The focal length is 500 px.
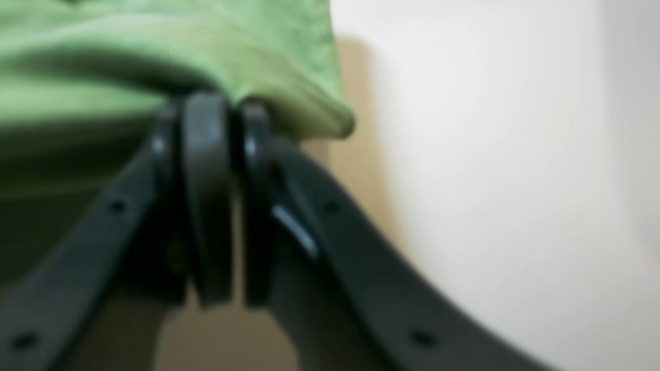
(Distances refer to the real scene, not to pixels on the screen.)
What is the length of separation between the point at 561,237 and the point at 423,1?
0.132 metres

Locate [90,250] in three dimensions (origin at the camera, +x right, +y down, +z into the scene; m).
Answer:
(-0.035, 0.010, 0.069)

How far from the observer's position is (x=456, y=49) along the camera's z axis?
267 millimetres

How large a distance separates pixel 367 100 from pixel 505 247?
0.092 meters

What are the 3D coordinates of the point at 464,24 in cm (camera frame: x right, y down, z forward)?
(6.6, -8.3, 27.1)

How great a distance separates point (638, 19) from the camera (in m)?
0.297

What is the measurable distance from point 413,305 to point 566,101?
0.787ft

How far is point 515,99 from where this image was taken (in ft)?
0.879

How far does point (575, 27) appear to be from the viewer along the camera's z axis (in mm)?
286

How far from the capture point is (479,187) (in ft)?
0.830

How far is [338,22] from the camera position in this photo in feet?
0.837

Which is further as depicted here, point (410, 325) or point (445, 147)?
point (445, 147)

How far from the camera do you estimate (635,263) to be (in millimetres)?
262

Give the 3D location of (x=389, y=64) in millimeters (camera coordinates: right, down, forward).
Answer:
(27, -60, 257)

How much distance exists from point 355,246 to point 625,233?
230mm

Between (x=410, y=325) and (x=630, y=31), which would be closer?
(x=410, y=325)

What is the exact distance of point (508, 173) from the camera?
258 mm

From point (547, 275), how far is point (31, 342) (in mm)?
237

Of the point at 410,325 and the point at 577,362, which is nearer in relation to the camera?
the point at 410,325

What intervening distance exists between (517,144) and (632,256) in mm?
71

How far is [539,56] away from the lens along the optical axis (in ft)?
0.909
